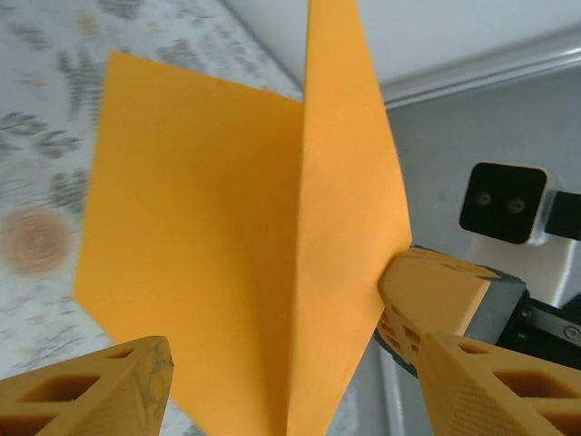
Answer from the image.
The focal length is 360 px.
Query: Is the spot at (x=528, y=380) farther from the camera than the spot at (x=420, y=140)?
(A) No (B) Yes
Result: A
Query: Which one is closer to the lens, the spot at (x=95, y=348) or the spot at (x=235, y=40), in this image?
(A) the spot at (x=235, y=40) (B) the spot at (x=95, y=348)
Result: B
Query: distance from camera to the spot at (x=520, y=106)?
(A) 0.420 m (B) 0.720 m
Result: B
Query: Camera distance of the spot at (x=368, y=141)?
(A) 0.124 m (B) 0.075 m
Result: A
Query: Between the spot at (x=95, y=348) and the spot at (x=315, y=127), what's the distance?
(A) 0.218 m (B) 0.113 m
Result: A
